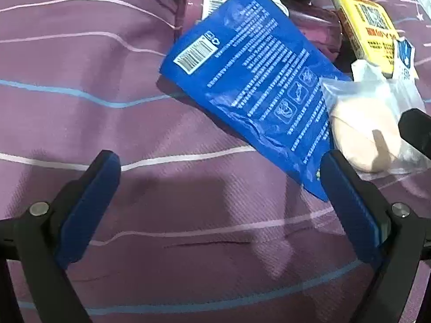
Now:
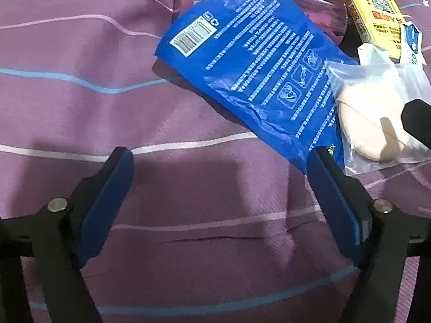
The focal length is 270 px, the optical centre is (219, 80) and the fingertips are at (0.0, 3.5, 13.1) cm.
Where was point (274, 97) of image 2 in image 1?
[271, 113]
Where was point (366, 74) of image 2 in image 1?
[359, 90]
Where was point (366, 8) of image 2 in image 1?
[360, 25]
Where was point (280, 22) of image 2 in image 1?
[277, 41]
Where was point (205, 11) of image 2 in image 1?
[207, 30]
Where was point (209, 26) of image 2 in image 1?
[211, 45]
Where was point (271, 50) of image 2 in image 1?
[269, 68]
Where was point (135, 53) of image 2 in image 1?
[139, 70]
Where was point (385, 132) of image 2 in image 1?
[377, 144]
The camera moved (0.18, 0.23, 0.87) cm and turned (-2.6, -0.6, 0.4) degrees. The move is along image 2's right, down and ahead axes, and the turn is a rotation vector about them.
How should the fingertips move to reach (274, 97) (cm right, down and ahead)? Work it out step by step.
Same point in image 1: (271, 113)
Lens distortion: small
Corrected for the turn = (271, 113) rotated by (2.6, 0.6, -0.4) degrees = (274, 100)
Disparity in y = 100 − 97 = 3 px, too small to triangulate
Depth by eye ≈ 14.4 cm
Right of the camera = (x − centre x) × depth ÷ focal length = (274 − 219) × 14.4 ÷ 270 = 2.9 cm
Down from the camera = (y − centre y) × depth ÷ focal length = (97 − 80) × 14.4 ÷ 270 = 0.9 cm
From the fingertips = (right, down, depth) − fingertips = (2.9, 0.9, 14.4) − (0.0, 3.5, 13.1) = (2.9, -2.6, 1.3) cm
Would closing now pinch that exact spot? no
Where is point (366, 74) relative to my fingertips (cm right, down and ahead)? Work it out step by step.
Same point in image 1: (359, 90)
Lens distortion: too large to triangulate
Depth by eye ≈ 16.4 cm
Right of the camera ≈ 10.0 cm
Down from the camera ≈ -0.4 cm
From the fingertips = (right, down, depth) − fingertips = (10.0, -0.4, 16.4) − (0.0, 3.5, 13.1) = (10.0, -3.9, 3.3) cm
Would closing now pinch that exact spot? no
